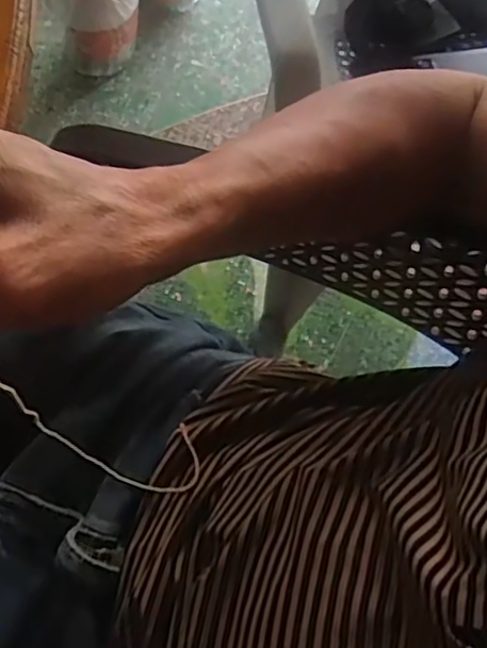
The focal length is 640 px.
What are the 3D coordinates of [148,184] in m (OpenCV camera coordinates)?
(-0.033, -0.049, 0.217)

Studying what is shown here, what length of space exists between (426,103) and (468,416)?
6.10 inches

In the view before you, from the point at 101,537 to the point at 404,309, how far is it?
10.23 inches

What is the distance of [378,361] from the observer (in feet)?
3.68

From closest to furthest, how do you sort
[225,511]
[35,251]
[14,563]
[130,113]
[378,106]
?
[35,251] < [378,106] < [225,511] < [14,563] < [130,113]

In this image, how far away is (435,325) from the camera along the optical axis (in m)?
0.49

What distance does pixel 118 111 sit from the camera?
3.954ft

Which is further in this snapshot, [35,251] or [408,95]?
[408,95]

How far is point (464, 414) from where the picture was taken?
12.85 inches

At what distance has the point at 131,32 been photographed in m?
1.15

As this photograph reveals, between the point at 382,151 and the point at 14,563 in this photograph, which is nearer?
the point at 382,151

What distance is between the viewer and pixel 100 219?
0.20 metres

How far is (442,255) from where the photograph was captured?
42.6cm

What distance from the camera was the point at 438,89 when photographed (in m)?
0.34

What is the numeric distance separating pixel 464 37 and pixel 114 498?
0.75 metres

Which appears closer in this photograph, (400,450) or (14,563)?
(400,450)

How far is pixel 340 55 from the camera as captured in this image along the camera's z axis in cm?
80.3

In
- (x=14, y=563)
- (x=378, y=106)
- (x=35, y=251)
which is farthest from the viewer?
(x=14, y=563)

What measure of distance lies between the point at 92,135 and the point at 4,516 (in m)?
0.26

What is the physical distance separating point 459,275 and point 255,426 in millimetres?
165

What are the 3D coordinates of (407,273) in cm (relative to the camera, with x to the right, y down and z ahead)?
(11.2, -3.7, 45.3)

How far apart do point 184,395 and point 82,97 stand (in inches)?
37.19

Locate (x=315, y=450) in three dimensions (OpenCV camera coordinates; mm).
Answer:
(39, 67, 384)
